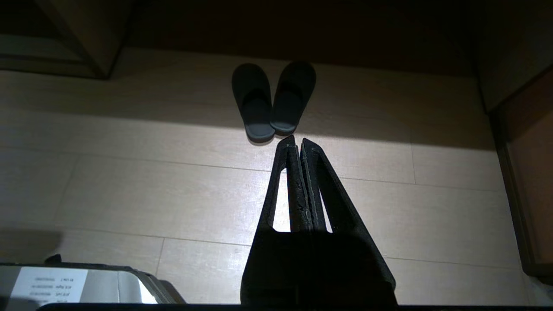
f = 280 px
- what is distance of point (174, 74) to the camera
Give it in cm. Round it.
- 86 centimeters.
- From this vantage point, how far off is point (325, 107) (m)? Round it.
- 0.83 meters.
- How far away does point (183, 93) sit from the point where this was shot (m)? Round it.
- 0.84 meters.
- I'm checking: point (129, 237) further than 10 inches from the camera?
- Yep.
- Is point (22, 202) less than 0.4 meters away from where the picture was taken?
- Nope.
